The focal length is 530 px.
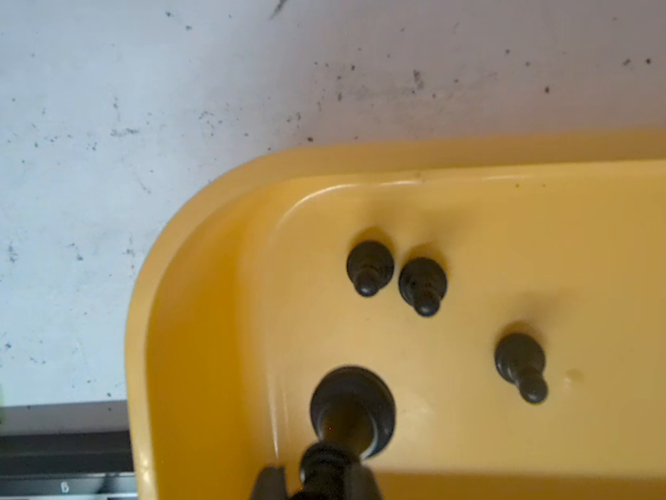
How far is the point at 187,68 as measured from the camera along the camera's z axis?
0.173 meters

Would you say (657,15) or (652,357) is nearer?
(657,15)

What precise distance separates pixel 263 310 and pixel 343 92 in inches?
2.95

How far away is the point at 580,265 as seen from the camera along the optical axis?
0.174 m

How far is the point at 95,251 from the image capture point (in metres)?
0.194

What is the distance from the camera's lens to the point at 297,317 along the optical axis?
188mm

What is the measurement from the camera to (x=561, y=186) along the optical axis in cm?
16.7

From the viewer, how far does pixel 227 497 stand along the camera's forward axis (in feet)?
0.574

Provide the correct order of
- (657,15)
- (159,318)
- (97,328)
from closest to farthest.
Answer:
(159,318), (657,15), (97,328)

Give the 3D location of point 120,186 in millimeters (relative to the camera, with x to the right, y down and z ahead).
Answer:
(-76, -21, 186)

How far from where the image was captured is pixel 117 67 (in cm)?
17.5

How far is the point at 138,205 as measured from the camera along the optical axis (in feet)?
0.615

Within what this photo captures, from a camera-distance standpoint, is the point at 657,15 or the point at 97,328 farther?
the point at 97,328

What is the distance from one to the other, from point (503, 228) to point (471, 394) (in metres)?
0.055

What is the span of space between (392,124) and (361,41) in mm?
27

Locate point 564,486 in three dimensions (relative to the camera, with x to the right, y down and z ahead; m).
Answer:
(0.080, 0.075, 0.196)

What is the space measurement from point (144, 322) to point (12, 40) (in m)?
0.119

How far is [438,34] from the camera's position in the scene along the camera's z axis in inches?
6.39

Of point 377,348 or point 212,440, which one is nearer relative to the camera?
point 212,440

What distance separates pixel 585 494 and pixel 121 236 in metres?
0.183

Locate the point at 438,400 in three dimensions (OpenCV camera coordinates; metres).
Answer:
(0.036, 0.048, 0.192)

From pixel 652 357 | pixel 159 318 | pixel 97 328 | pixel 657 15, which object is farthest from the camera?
pixel 97 328

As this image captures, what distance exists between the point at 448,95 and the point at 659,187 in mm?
68
